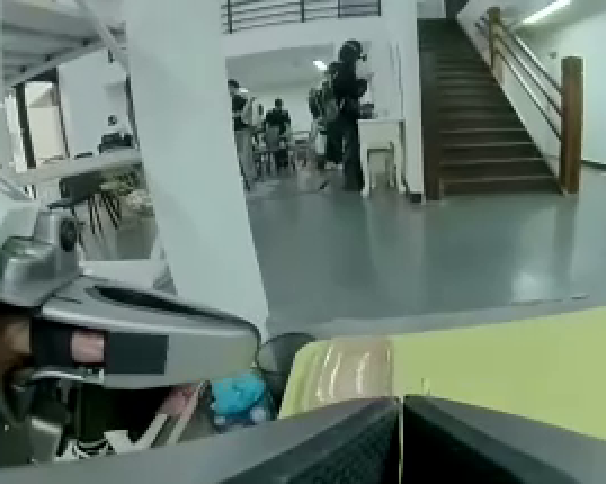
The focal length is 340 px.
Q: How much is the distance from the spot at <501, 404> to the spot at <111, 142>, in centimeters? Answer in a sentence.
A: In the real scene, the spot at <501, 404> and the spot at <111, 142> are separated by 662.9 cm, point to point.
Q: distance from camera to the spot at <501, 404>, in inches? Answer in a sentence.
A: Seen from the camera, the spot at <501, 404> lies at a depth of 15.6 in.
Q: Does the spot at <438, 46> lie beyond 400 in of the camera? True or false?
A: False
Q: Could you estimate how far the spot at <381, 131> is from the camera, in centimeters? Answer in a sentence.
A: The spot at <381, 131> appears at a camera distance of 341.3 cm.
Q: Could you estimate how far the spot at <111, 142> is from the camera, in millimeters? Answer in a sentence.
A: From the lens, the spot at <111, 142> is about 5659 mm away.
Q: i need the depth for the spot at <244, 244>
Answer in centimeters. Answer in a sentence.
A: Relative to the camera, the spot at <244, 244> sits at a depth of 136.6 cm.
